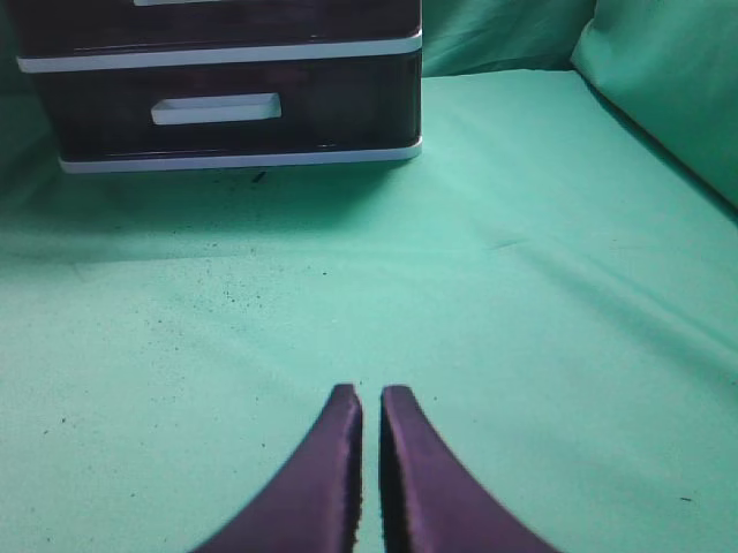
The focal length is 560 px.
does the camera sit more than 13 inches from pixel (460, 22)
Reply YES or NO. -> YES
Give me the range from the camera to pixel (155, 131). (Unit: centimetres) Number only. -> 48.0
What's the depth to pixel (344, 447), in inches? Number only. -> 3.5
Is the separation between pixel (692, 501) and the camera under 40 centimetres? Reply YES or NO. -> YES
